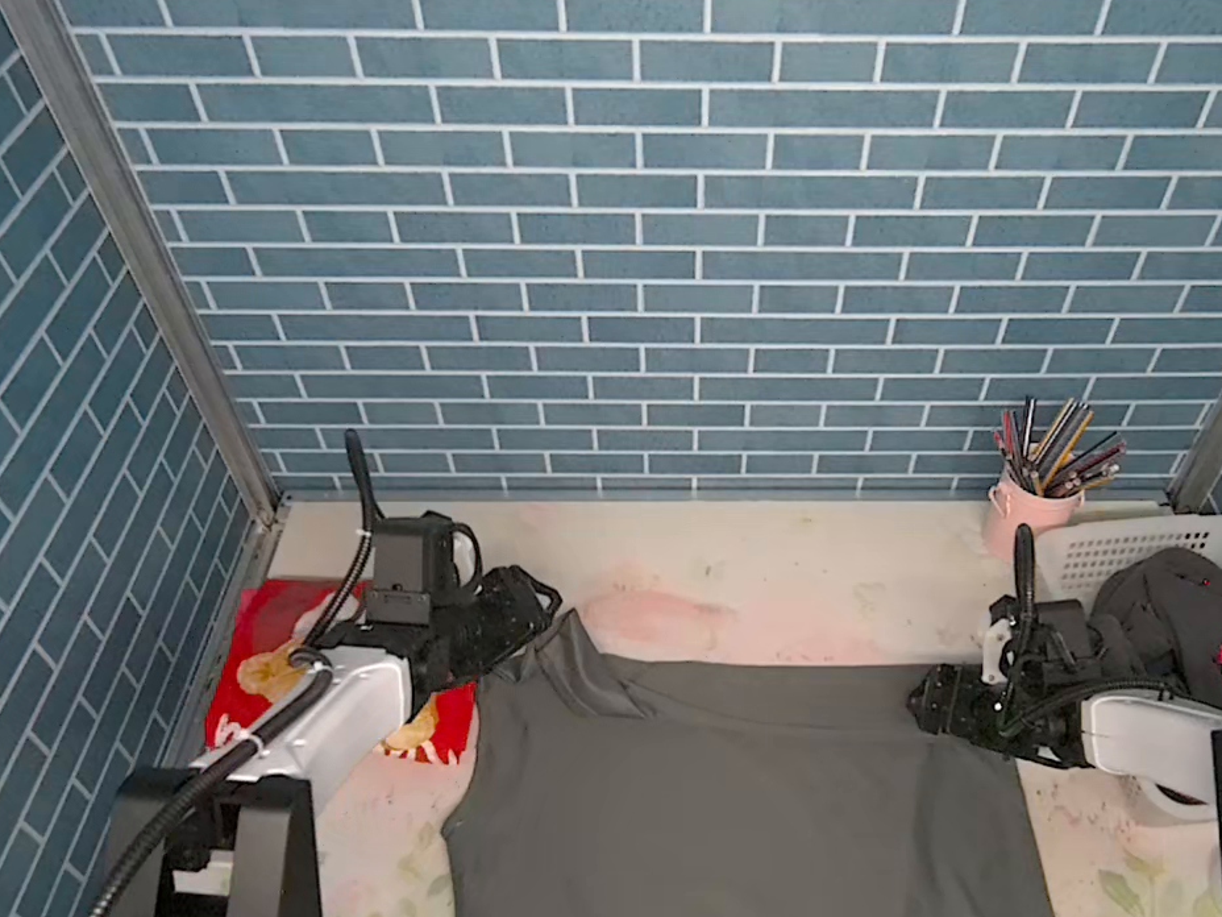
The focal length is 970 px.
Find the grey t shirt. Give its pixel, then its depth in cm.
(619, 833), 94.6 cm
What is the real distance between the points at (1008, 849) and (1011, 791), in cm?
6.4
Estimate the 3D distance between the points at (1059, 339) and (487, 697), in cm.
75.0
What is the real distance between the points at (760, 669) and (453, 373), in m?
0.494
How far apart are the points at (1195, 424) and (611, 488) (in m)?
0.736
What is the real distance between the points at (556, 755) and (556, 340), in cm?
46.3
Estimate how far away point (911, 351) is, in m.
1.101
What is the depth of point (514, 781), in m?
0.976
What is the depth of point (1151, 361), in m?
1.124
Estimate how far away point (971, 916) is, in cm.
89.7
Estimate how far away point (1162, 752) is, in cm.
64.4
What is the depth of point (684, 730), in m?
1.013
